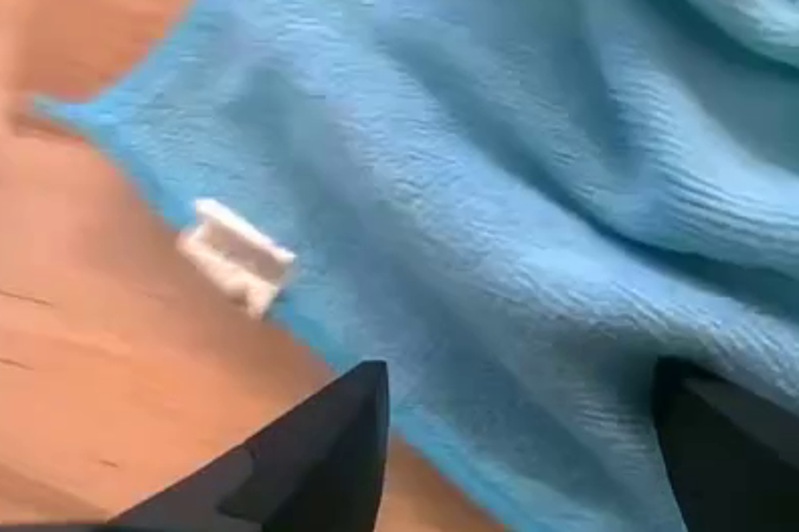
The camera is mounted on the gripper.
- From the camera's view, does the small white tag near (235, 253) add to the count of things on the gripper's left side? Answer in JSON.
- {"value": "yes"}
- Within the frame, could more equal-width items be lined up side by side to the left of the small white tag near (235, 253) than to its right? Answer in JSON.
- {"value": "no"}
